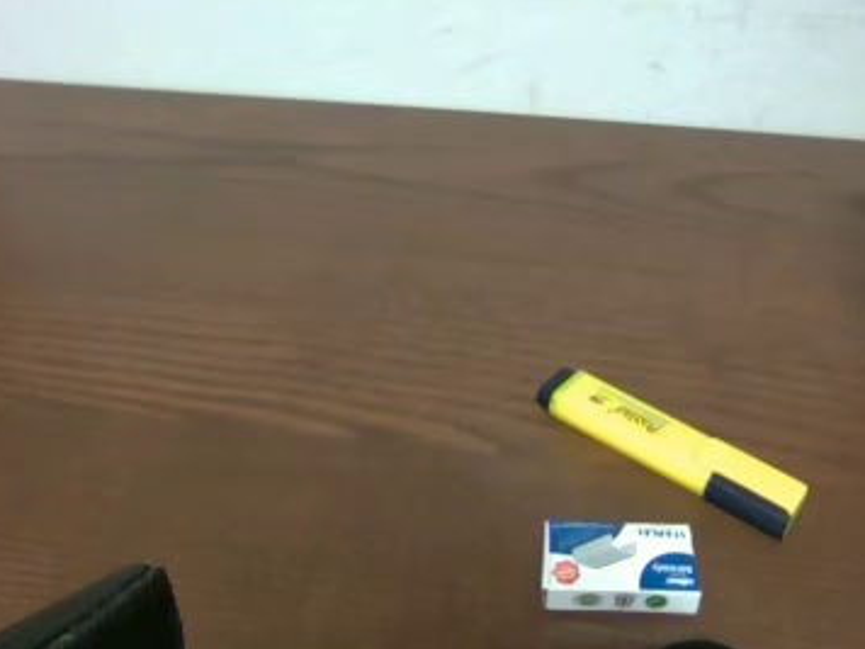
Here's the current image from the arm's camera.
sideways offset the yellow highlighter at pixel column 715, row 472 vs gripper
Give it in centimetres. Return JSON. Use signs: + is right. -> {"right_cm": 7.0}
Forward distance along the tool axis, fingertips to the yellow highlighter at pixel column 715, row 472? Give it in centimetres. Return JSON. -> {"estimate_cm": 18.0}
